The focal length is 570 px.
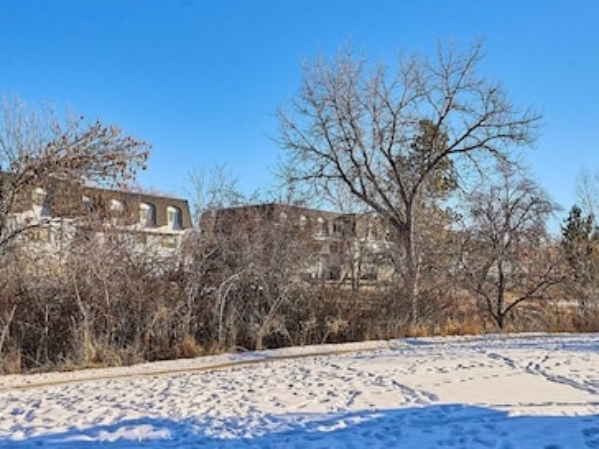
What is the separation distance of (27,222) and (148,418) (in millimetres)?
8651

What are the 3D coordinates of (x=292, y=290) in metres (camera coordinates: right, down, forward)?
(-0.15, 1.57, 13.46)

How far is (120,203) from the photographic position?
13930mm

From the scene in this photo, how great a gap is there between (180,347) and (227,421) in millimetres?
5271

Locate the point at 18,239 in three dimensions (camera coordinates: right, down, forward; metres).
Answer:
(-5.74, 0.34, 12.33)

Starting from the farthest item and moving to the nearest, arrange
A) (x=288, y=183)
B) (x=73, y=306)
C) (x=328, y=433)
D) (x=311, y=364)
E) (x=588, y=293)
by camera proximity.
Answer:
(x=288, y=183) → (x=588, y=293) → (x=73, y=306) → (x=311, y=364) → (x=328, y=433)

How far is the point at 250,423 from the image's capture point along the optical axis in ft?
18.0

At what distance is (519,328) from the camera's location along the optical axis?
1618 centimetres

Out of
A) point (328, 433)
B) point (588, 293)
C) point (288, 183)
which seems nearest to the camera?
point (328, 433)

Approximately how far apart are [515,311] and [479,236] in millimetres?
2608

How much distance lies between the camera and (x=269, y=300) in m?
13.0

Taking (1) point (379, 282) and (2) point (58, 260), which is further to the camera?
(1) point (379, 282)

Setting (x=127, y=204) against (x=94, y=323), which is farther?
(x=127, y=204)

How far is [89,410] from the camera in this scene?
20.1ft

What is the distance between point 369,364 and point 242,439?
14.1 feet

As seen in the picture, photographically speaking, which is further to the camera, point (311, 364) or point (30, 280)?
point (30, 280)

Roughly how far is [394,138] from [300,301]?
838 cm

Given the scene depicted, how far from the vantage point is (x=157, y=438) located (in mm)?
5078

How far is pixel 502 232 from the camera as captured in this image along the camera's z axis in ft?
56.4

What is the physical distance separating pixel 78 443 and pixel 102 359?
4.75m

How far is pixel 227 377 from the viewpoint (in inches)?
317

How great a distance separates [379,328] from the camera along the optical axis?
13834 mm

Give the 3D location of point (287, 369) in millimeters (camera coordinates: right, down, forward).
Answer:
(-177, 2223, 8625)
